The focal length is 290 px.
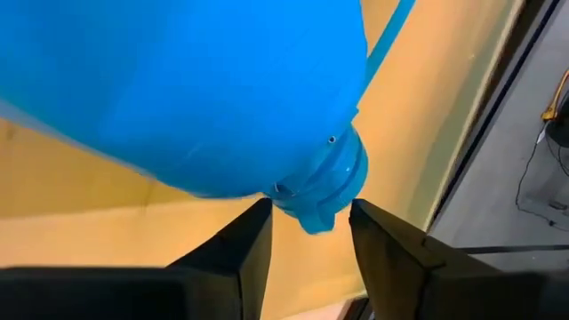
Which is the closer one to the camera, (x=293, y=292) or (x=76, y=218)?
(x=76, y=218)

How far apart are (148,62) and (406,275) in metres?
0.072

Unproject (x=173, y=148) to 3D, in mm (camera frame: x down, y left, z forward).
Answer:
(-3, 26, 68)

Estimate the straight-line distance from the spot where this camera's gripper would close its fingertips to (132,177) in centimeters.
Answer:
8.1

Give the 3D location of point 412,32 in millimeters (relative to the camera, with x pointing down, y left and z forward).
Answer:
(-71, -70, 157)

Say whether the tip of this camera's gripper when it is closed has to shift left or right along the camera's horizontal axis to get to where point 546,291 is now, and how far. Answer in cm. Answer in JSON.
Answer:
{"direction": "right", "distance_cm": 2.2}

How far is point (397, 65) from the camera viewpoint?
0.162 m

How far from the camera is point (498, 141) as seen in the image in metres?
1.855

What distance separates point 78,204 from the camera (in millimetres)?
123

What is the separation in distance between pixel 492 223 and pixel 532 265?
4.606ft

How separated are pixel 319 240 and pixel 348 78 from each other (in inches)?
5.59

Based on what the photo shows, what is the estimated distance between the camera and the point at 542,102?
1.871m

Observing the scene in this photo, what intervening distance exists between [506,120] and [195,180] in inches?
88.11

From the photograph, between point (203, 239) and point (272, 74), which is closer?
point (272, 74)

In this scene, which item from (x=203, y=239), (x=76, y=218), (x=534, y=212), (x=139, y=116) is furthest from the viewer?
(x=534, y=212)

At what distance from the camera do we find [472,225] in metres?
2.177

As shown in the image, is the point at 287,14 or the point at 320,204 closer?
the point at 287,14

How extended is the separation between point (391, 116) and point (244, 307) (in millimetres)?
148

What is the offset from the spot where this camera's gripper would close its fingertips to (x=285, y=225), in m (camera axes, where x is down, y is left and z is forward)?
(0.020, 0.010, 0.069)

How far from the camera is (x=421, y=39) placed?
162 millimetres

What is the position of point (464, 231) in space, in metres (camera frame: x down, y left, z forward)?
(0.524, -1.356, 2.164)

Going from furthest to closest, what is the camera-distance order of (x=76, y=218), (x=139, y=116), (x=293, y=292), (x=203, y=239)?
(x=293, y=292)
(x=203, y=239)
(x=76, y=218)
(x=139, y=116)

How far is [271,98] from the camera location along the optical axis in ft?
0.231

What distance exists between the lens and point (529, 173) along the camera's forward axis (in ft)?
7.204

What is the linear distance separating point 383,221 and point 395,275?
1.5 cm

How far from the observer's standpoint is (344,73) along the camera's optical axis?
0.077 m

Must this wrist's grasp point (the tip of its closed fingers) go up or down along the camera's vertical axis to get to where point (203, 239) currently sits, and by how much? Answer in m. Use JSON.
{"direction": "down", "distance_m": 0.024}
